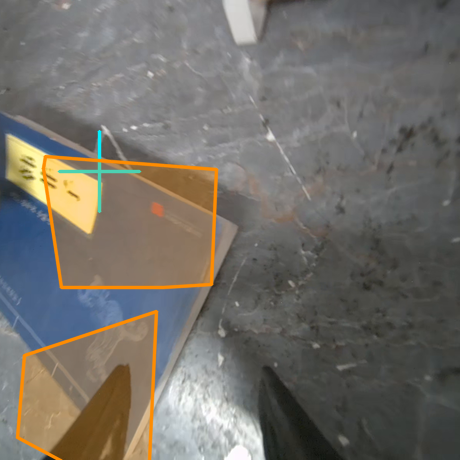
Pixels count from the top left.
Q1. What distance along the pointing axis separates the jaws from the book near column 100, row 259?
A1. I'd say 6.5 cm.

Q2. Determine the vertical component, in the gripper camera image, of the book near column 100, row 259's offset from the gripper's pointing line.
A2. I'd say 0.7 cm up.

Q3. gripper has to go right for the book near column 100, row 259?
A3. No

